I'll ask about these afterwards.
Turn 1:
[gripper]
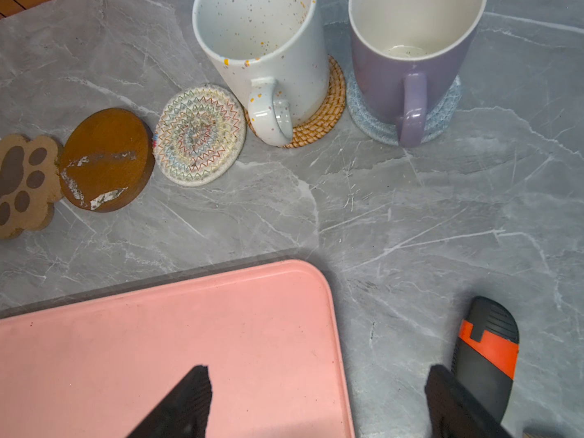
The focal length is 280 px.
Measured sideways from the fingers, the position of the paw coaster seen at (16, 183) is 346mm left.
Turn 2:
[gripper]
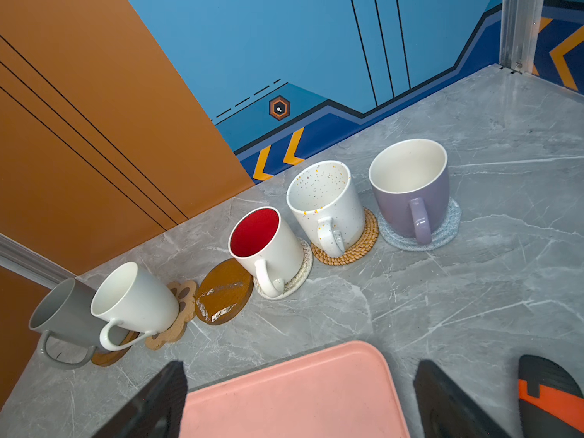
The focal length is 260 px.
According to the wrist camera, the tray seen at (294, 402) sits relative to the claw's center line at 203mm down.
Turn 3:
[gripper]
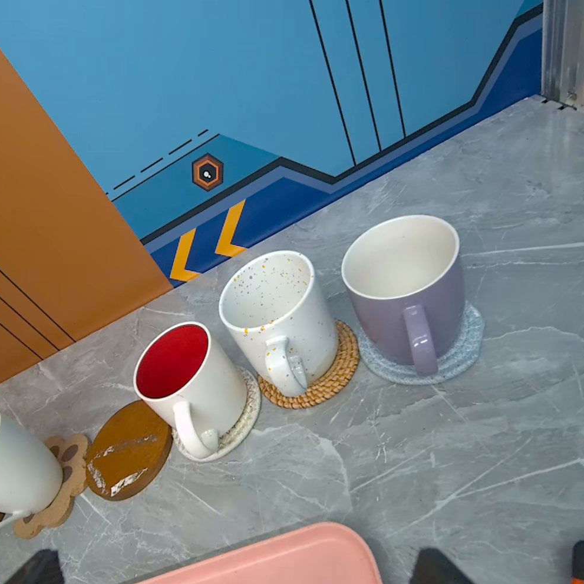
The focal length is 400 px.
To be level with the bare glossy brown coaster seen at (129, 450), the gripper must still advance 275mm.
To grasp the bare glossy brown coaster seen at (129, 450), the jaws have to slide left.
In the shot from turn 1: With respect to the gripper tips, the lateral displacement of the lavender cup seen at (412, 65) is 59mm right.
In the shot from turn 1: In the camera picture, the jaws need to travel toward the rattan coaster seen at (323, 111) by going up.
